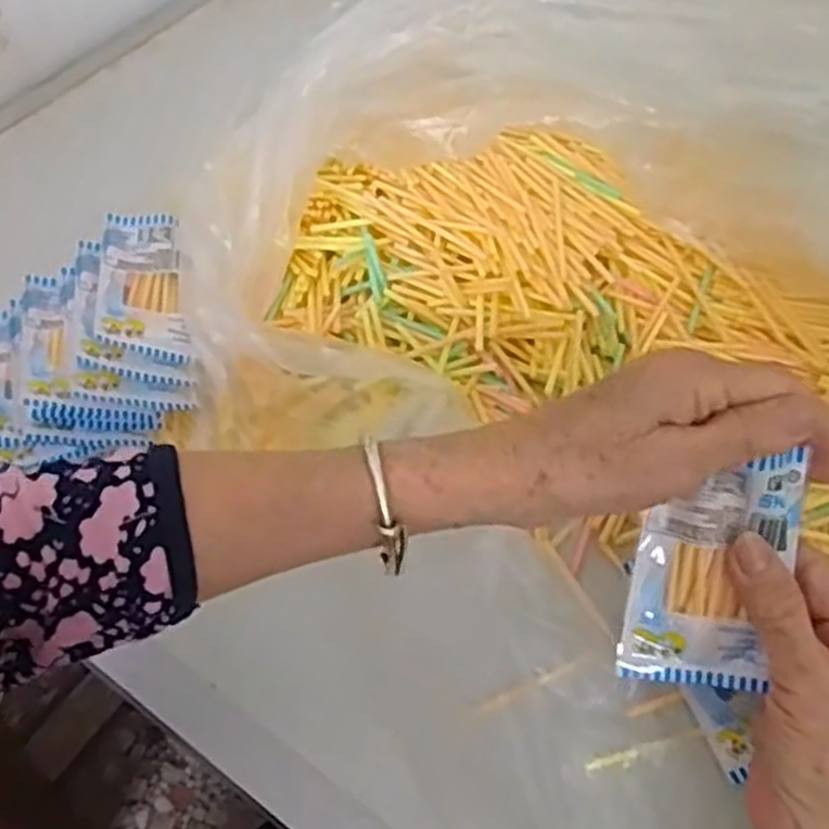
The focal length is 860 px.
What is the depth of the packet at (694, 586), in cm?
34.2
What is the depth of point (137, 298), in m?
0.482
